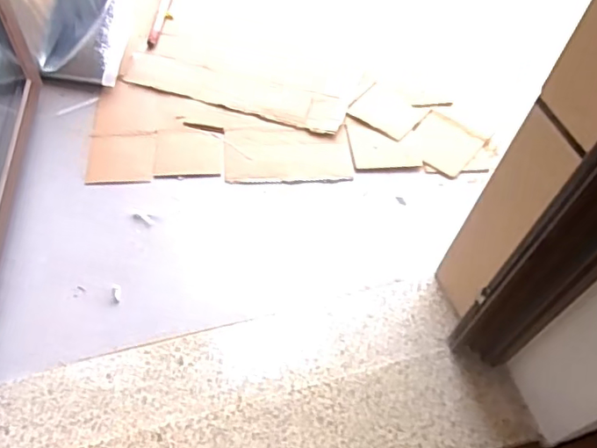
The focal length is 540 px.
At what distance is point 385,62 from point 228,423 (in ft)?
3.072

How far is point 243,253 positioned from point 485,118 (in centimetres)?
64.7

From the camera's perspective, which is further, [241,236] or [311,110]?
[311,110]

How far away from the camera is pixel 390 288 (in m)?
0.981

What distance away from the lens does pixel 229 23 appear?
4.743ft

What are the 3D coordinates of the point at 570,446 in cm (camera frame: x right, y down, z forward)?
(39.1, 32.4, 81.1)

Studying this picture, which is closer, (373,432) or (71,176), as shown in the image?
(373,432)

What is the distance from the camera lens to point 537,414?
0.823 meters

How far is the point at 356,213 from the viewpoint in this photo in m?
1.089

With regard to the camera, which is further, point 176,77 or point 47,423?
point 176,77

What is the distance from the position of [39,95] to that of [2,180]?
0.315 metres

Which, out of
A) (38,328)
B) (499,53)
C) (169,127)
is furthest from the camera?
(499,53)

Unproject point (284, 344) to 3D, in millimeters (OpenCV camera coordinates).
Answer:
(-25, 202, 891)

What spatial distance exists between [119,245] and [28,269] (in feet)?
0.555

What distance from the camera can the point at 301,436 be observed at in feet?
2.535

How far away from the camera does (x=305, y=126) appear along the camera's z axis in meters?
1.208

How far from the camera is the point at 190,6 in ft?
4.838

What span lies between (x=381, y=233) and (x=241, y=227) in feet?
0.890

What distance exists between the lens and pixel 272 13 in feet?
4.879

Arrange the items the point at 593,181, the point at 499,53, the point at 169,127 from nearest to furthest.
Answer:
the point at 593,181, the point at 169,127, the point at 499,53

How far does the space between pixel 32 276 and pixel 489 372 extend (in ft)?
2.602

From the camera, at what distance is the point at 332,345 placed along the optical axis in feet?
2.946

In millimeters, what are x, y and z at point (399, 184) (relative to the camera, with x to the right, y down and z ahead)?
(206, -82, 1138)
